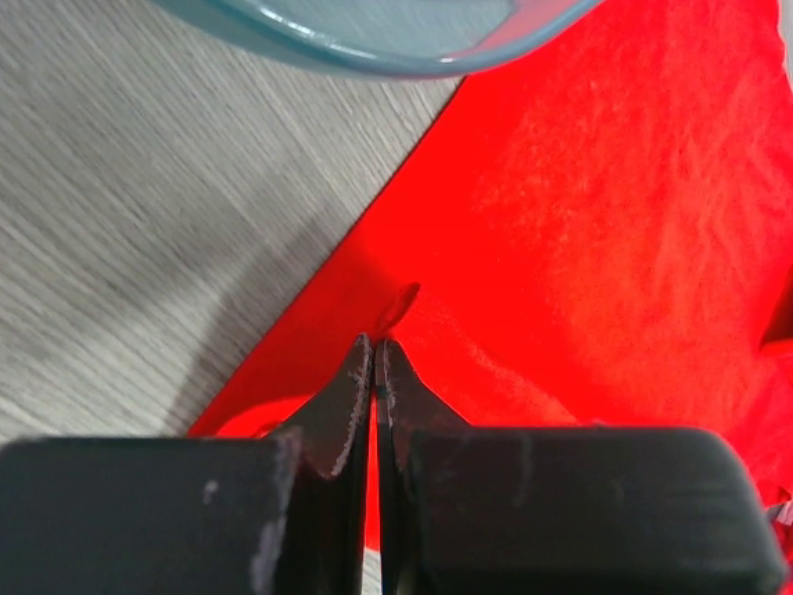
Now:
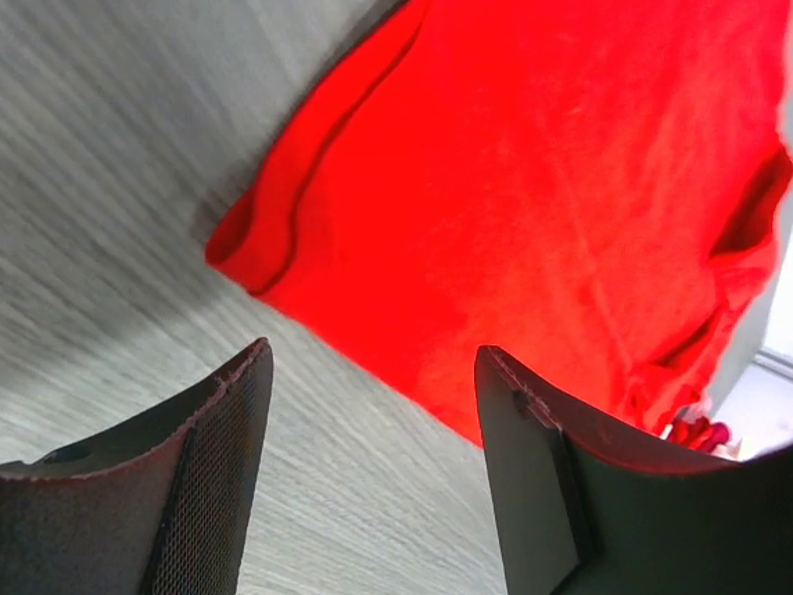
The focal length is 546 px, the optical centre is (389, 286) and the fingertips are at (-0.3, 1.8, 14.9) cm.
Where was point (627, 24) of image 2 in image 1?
[603, 156]
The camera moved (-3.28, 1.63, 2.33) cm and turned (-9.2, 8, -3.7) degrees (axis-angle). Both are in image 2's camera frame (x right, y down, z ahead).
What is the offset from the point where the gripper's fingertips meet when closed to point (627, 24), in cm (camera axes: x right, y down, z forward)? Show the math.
Match in image 1: (603, 156)
Lens distortion: small
With the camera's turn undone = (603, 156) rotated by (9.2, -8, 3.7) degrees = (538, 79)
Shift in x = 538 − 627 = -89 px
Pixels from centre = 538 − 389 = 149 px
Depth = (focal length × move right − pixels from centre × move ahead) ÷ shift = (546 × (-3.28) − 149 × 2.33) ÷ (-89) = (-1790.88 − 347.17) ÷ (-89) = -2138.05 ÷ (-89) = 24.0 cm
Right of the camera ≈ 10.6 cm
Down from the camera ≈ -11.6 cm
Offset = (right, down, depth) − fingertips = (10.6, -11.6, 24.0) − (-0.3, 1.8, 14.9) = (10.9, -13.4, 9.1) cm
Would closing now pinch that exact spot? no
